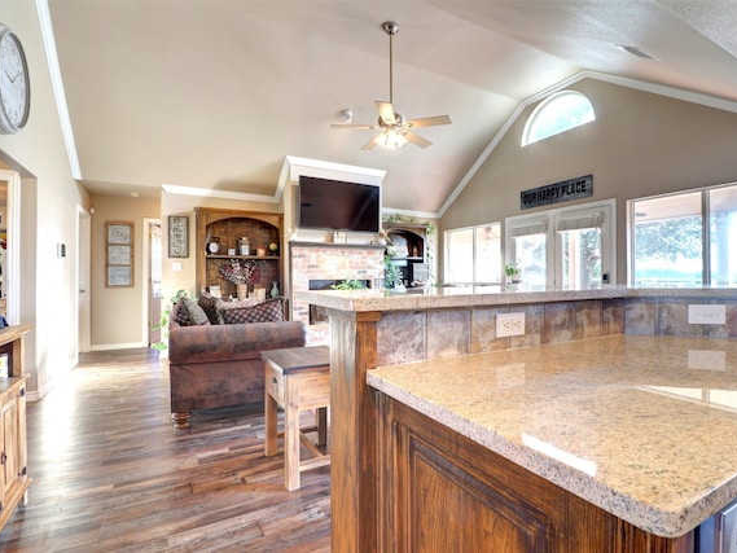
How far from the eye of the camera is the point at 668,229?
402 centimetres

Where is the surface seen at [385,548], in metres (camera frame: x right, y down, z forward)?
(0.04, 0.69, 0.96)

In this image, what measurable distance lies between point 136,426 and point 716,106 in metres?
5.81

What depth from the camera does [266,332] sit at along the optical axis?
9.78 ft

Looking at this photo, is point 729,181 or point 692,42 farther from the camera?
point 729,181

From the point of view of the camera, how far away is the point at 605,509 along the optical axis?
1.46 ft

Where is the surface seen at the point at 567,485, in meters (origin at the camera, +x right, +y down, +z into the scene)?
(0.26, 0.27, 0.48)

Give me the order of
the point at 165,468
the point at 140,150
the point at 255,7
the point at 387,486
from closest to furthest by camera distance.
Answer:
the point at 387,486
the point at 165,468
the point at 255,7
the point at 140,150

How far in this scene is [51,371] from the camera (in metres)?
3.92

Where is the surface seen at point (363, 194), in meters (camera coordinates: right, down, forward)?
(-0.07, -1.23, 5.70)

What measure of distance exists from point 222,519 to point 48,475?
1.21 meters

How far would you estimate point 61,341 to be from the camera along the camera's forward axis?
13.9 ft

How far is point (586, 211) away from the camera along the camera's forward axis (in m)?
4.76

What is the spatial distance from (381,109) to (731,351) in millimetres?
2791

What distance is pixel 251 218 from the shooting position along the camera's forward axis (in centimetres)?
577

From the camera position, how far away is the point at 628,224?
4.34m

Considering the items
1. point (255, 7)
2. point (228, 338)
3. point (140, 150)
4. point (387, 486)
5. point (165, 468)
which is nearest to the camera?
point (387, 486)

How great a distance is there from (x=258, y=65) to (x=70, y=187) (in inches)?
108

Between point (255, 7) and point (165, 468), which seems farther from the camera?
point (255, 7)

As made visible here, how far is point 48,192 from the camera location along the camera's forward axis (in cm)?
382

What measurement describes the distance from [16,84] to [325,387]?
10.8 feet

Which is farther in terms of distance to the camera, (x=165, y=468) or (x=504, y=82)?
(x=504, y=82)

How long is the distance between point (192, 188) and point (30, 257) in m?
2.37
